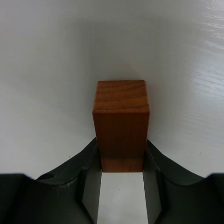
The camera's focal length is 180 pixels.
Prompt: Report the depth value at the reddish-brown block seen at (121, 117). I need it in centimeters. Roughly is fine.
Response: 9 centimeters.

